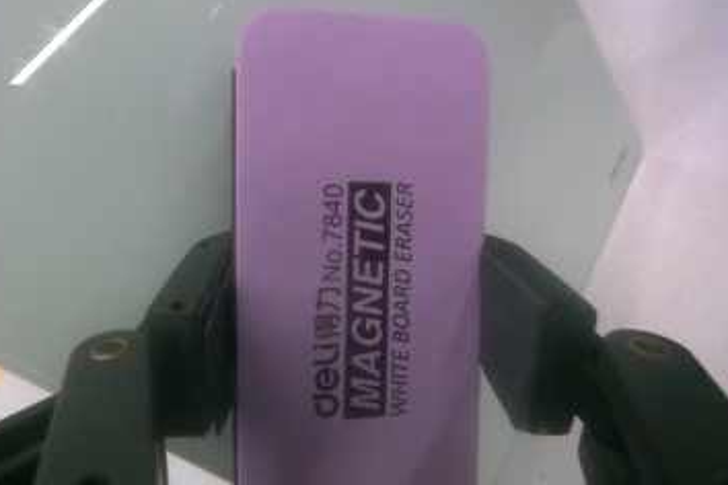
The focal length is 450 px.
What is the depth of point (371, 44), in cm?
7.9
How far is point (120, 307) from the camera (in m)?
0.096
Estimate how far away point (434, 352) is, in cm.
8.3
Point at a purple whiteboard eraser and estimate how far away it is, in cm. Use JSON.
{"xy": [360, 85], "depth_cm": 7.9}
